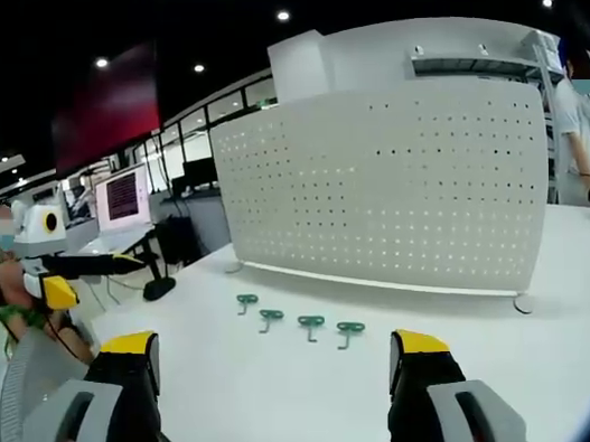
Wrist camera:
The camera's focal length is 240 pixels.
Q1. Is the point at (108, 112) further away from the camera than the point at (383, 332)? (Y/N)
A1. Y

Q2. How far back from the lens is the point at (297, 81)?
A2. 250.2 cm

Q3. What distance separates the point at (291, 212) from the camera?
A3. 49.5 cm

Q4. Is the point at (309, 103) farther from the camera than the point at (368, 58)? (Y/N)
A4. N

